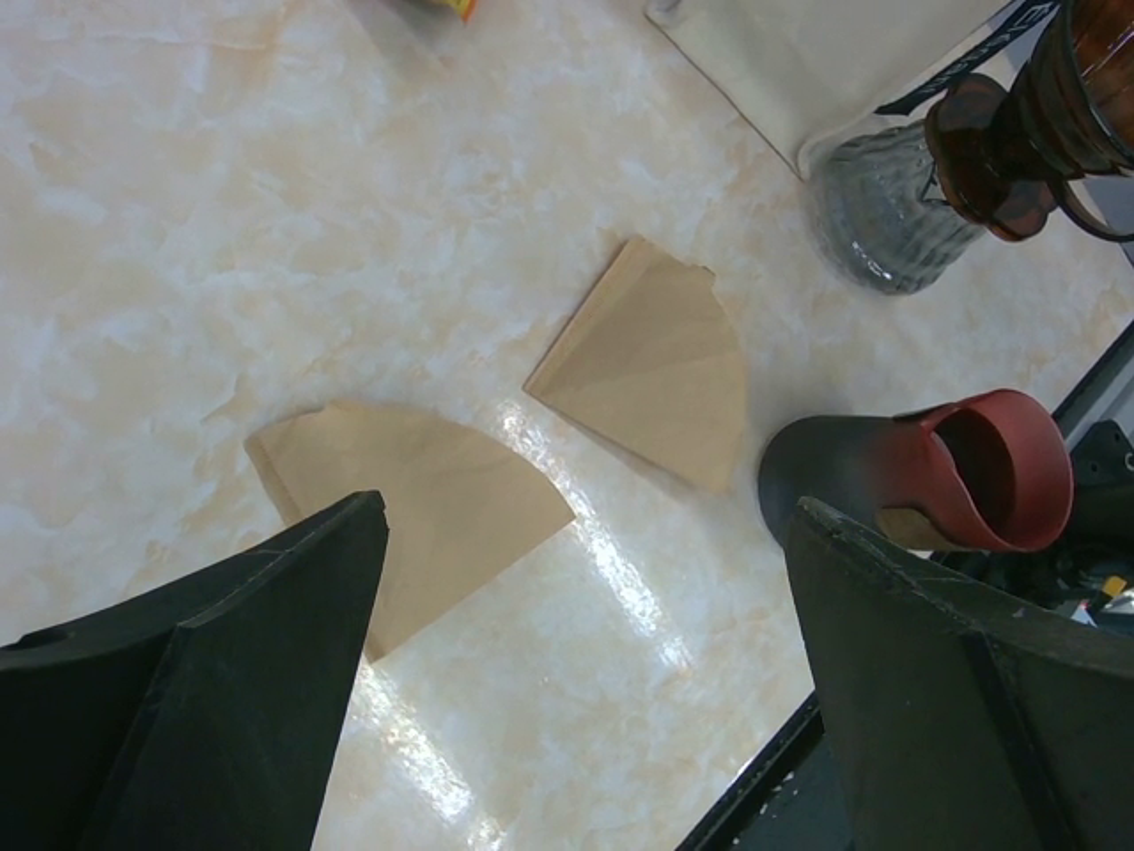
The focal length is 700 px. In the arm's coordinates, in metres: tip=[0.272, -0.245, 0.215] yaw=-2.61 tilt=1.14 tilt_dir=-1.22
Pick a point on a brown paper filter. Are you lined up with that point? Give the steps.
Brown paper filter: pixel (470, 506)
Where the gripper would land if lowered vertically: (435, 557)
Error right in the picture: about 0.014 m
Error up in the picture: about 0.024 m
Picture right, in the arm's axes = (cos(yaw), sin(yaw)) = (cos(-2.61), sin(-2.61)) = (-0.862, -0.507)
Picture up, in the arm's axes = (-sin(yaw), cos(yaw)) = (0.507, -0.862)
Move = error right * picture right + error up * picture up = 0.014 * (-0.862, -0.507) + 0.024 * (0.507, -0.862) = (0.000, -0.028) m
Goal = tip + move = (0.272, -0.245) + (0.000, -0.028) = (0.272, -0.273) m
Distance to move = sqrt(0.000^2 + (-0.028)^2) = 0.028 m
Lined up (within 0.02 m)? 0.028 >= 0.02, so no
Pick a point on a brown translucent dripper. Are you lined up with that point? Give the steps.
Brown translucent dripper: pixel (1010, 151)
Where the gripper would land if lowered vertically: (435, 557)
Error right in the picture: about 0.263 m
Error up in the picture: about 0.203 m
Picture right, in the arm's axes = (cos(yaw), sin(yaw)) = (cos(-2.61), sin(-2.61)) = (-0.862, -0.507)
Picture up, in the arm's axes = (-sin(yaw), cos(yaw)) = (0.507, -0.862)
Move = error right * picture right + error up * picture up = 0.263 * (-0.862, -0.507) + 0.203 * (0.507, -0.862) = (-0.124, -0.308) m
Goal = tip + move = (0.272, -0.245) + (-0.124, -0.308) = (0.148, -0.553) m
Distance to move = sqrt((-0.124)^2 + (-0.308)^2) = 0.332 m
Lined up (within 0.02 m)? 0.332 >= 0.02, so no
